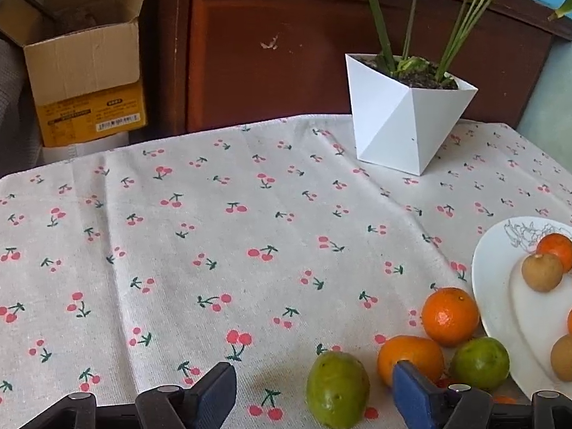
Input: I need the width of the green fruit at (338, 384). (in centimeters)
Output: 2.6
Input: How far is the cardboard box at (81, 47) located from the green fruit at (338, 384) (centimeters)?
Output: 39.0
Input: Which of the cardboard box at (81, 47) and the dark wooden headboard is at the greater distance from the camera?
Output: cardboard box
